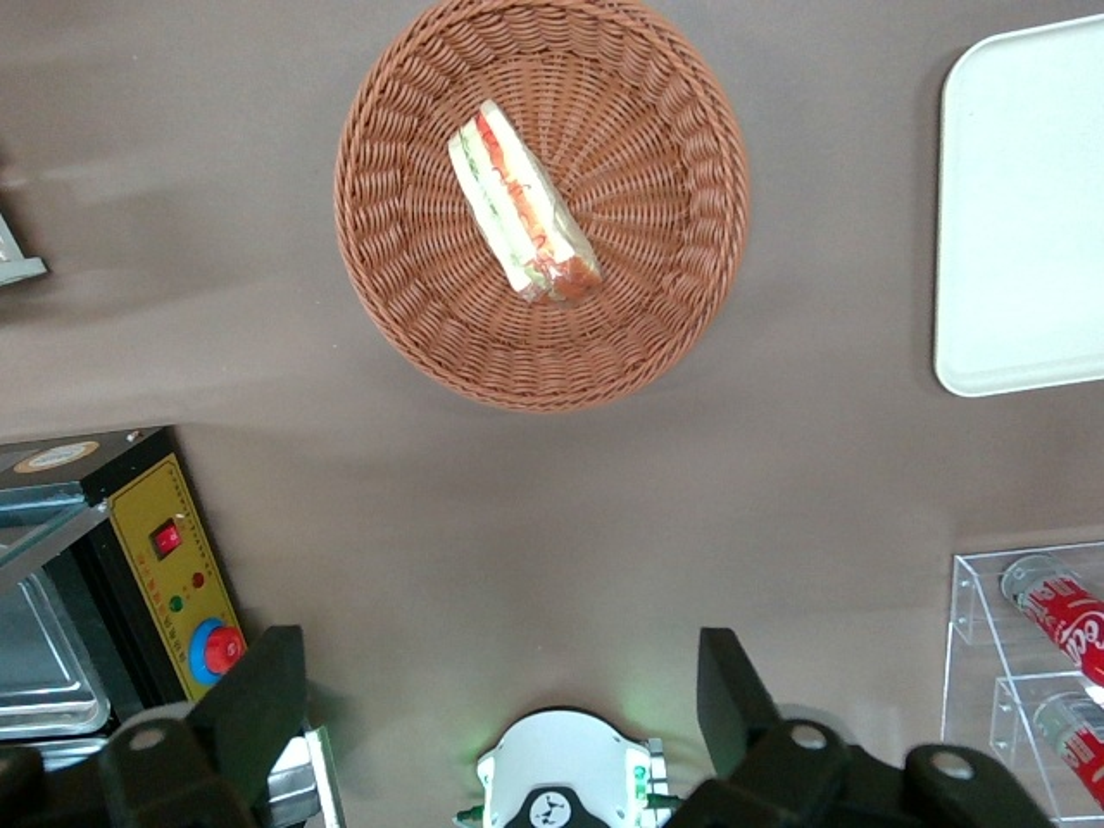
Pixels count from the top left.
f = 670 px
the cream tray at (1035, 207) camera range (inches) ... 19.8
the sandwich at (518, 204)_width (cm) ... 5.5
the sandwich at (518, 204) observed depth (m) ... 0.430
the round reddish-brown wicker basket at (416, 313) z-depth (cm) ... 52.9
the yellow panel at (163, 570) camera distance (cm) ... 57.9
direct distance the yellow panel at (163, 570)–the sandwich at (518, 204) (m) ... 0.442
